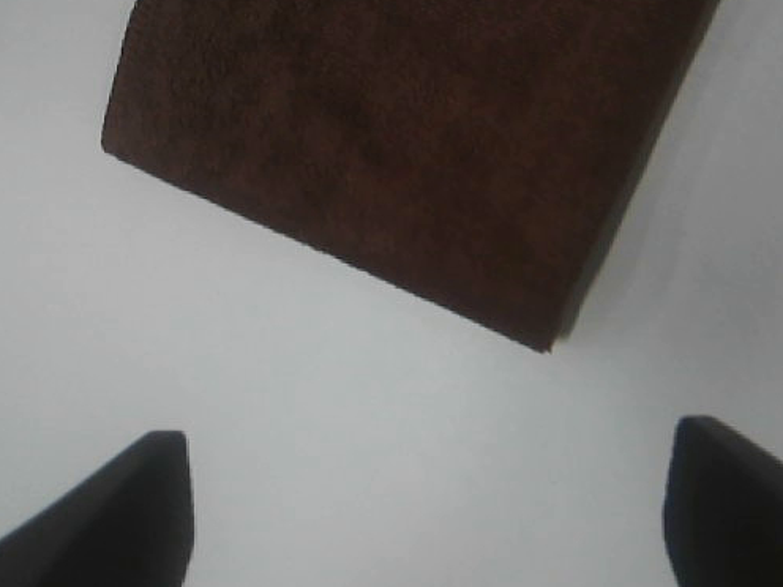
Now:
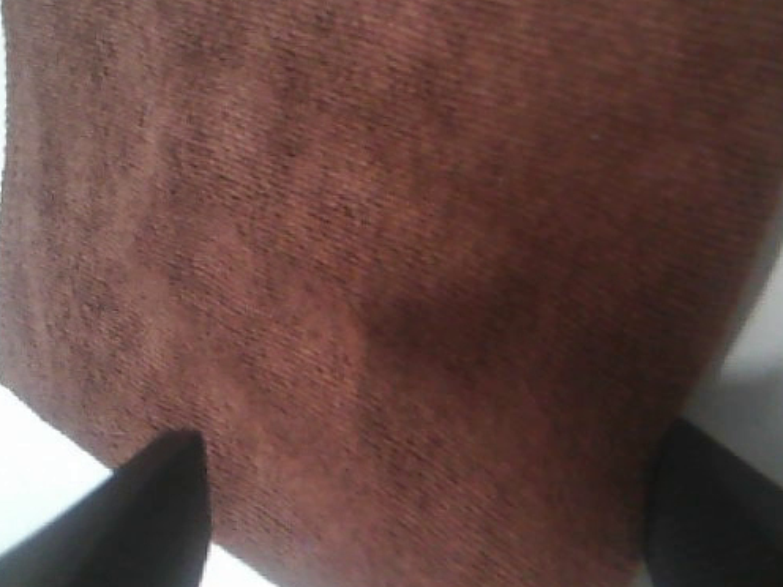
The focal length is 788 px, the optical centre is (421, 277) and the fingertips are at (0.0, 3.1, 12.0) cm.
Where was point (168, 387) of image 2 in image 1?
[281, 126]
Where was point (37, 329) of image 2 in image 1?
[158, 93]
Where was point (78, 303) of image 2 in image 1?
[206, 69]
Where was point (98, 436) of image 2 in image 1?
[208, 169]
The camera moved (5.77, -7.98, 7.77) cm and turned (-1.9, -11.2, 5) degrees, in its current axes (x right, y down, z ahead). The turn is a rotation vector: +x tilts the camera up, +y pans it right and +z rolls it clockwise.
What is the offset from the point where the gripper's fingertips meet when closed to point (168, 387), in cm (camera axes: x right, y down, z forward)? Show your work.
Match in image 1: (281, 126)
Lens distortion: small
With the camera's turn undone = (281, 126) rotated by (1.9, 11.2, -5) degrees = (422, 107)
Disparity in y = 107 - 387 = -280 px
Pixels from centre = 107 - 277 = -170 px
Depth = (focal length · move down - pixels from centre · move ahead) / disparity = (788 · (-7.98) - (-170) · 7.77) / (-280) = (-6288.24 - (-1320.9)) / (-280) = -4967.34 / (-280) = 17.7 cm
Right of the camera = (x - centre x) · depth / focal length = (168 - 421) · 17.7 / 788 = -5.7 cm
Down from the camera = (y - centre y) · depth / focal length = (387 - 277) · 17.7 / 788 = 2.5 cm
Offset = (right, down, depth) - fingertips = (-5.7, 2.5, 17.7) - (0.0, 3.1, 12.0) = (-5.7, -0.6, 5.7) cm
If I closed now, would that point be between the fingertips? no
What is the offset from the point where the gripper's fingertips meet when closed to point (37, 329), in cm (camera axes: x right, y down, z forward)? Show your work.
Match in image 1: (158, 93)
Lens distortion: small
With the camera's turn undone = (158, 93) rotated by (1.9, 11.2, -5) degrees = (304, 91)
Disparity in x = 304 - 37 = 267 px
Pixels from centre = 304 - 421 = -117 px
Depth = (focal length · move right - pixels from centre · move ahead) / disparity = (788 · 5.77 - (-117) · 7.77) / 267 = (4546.76 - (-909.09)) / 267 = 5455.85 / 267 = 20.4 cm
Right of the camera = (x - centre x) · depth / focal length = (37 - 421) · 20.4 / 788 = -9.9 cm
Down from the camera = (y - centre y) · depth / focal length = (329 - 277) · 20.4 / 788 = 1.3 cm
Offset = (right, down, depth) - fingertips = (-9.9, 1.3, 20.4) - (0.0, 3.1, 12.0) = (-9.9, -1.8, 8.4) cm
If I closed now, would that point be between the fingertips? no
